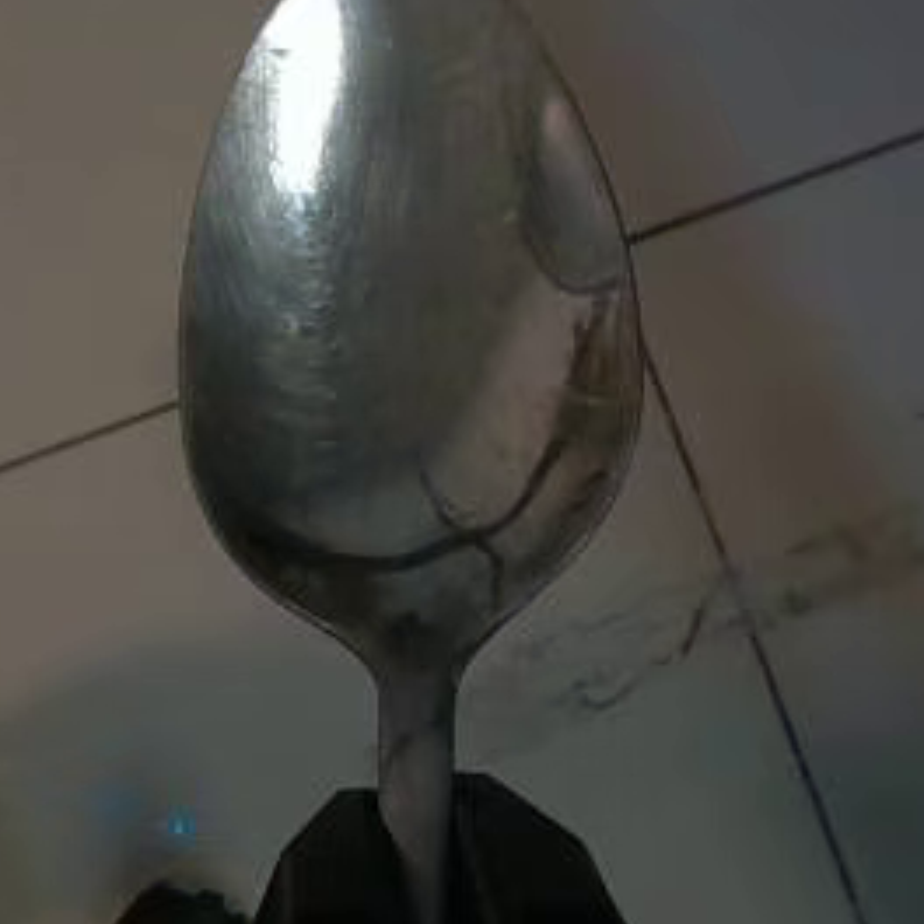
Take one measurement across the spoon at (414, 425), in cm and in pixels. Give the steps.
Real size ≈ 4.1 cm
Endpoints: (180, 425), (638, 425)
Size in the image = 638 − 180 = 458 px
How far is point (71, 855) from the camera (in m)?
0.693
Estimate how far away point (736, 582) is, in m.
0.663
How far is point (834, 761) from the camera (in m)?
0.659
